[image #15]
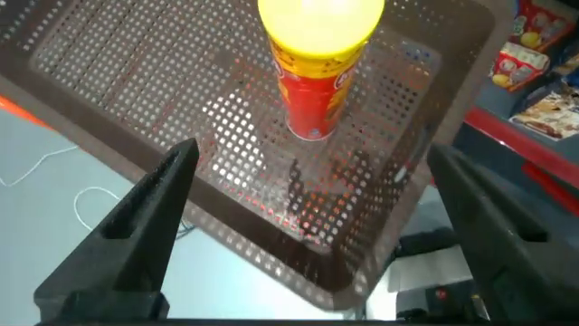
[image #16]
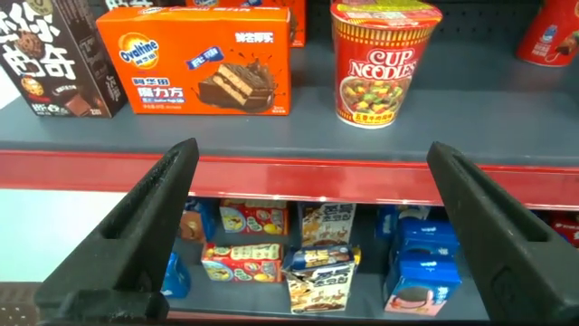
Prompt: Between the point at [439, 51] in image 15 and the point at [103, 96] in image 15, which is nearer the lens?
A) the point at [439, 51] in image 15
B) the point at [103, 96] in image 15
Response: A

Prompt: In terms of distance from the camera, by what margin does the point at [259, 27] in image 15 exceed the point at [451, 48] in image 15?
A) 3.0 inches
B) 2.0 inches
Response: B

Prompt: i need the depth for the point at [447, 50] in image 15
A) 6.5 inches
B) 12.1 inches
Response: B

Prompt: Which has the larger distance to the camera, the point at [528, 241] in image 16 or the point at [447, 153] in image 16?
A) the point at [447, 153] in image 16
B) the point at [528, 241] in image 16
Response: A

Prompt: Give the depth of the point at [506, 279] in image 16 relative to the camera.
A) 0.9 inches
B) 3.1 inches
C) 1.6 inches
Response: B

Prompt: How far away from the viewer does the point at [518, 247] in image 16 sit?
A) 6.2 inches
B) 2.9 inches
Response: B

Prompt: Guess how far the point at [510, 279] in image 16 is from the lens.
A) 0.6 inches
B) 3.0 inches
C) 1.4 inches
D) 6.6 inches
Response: B

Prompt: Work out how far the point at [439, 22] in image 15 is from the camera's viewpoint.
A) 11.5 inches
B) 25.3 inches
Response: A

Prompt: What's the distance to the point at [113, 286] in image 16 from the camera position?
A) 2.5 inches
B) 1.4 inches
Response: A

